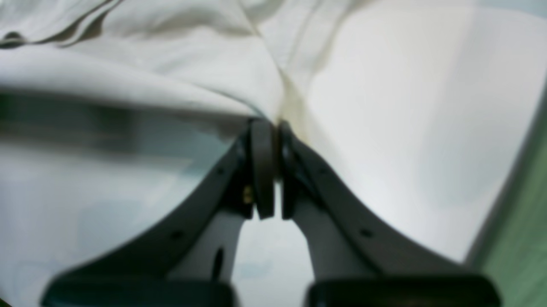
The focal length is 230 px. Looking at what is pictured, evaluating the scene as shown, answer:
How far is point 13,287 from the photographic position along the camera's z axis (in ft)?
0.61

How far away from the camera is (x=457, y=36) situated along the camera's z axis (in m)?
0.17

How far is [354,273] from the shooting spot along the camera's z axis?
0.06 meters

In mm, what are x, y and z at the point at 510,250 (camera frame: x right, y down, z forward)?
(218, 90, 213)

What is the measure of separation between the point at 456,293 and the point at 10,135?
25.1cm

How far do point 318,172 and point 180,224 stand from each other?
0.05m

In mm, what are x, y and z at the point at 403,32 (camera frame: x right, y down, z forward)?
(95, -90, 171)

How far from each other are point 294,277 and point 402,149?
141 mm

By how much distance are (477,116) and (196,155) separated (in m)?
0.22

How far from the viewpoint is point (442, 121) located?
18.6 centimetres

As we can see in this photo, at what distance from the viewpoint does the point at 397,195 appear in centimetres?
19.5

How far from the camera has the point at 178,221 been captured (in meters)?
0.06

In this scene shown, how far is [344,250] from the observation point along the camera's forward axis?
0.194ft

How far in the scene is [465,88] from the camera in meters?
0.18

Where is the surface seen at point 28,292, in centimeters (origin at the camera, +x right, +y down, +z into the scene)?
(-20.1, 11.4, 18.7)

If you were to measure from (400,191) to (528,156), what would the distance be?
0.383ft

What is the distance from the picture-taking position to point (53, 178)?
16.9 centimetres

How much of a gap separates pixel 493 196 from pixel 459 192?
33mm
